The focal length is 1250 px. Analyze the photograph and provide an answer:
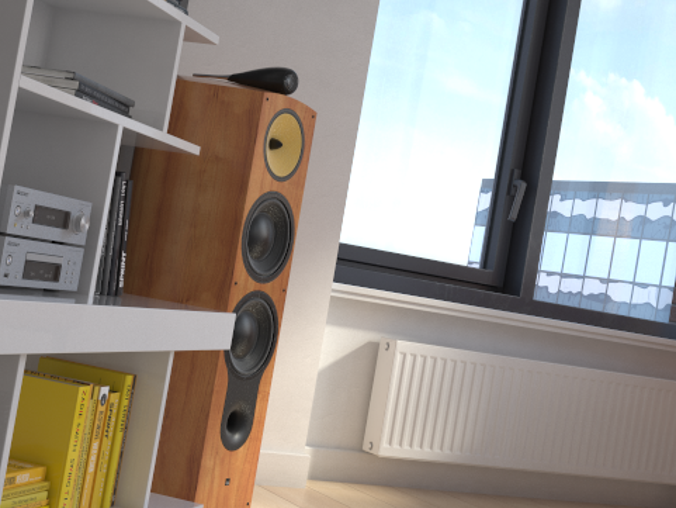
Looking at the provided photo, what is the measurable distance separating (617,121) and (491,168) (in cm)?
61

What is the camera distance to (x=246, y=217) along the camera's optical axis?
285 centimetres

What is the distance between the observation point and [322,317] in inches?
143

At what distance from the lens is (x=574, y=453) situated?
4177mm

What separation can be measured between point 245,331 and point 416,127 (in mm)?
1585

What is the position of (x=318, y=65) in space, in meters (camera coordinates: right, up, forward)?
(-0.06, 0.54, 3.57)

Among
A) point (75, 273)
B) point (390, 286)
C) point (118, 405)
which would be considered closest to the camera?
point (75, 273)

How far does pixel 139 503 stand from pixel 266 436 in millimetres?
1052

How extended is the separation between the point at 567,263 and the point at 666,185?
0.57m

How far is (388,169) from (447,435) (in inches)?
36.7

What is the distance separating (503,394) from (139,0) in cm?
207

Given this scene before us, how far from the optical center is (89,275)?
7.77 feet

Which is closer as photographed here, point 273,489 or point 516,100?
point 273,489

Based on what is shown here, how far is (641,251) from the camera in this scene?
4.83 meters

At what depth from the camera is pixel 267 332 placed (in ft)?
9.86

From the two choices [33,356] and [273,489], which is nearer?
[33,356]

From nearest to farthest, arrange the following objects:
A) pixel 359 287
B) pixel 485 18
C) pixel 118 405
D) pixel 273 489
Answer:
pixel 118 405
pixel 273 489
pixel 359 287
pixel 485 18

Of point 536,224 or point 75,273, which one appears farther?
point 536,224

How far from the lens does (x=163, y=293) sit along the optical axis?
2894mm

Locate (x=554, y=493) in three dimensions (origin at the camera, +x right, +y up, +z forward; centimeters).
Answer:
(73, -81, 426)

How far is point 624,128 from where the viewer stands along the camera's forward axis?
4.75 meters

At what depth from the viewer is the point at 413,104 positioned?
4286 mm

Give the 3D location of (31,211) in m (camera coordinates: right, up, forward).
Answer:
(-0.52, 0.07, 2.10)
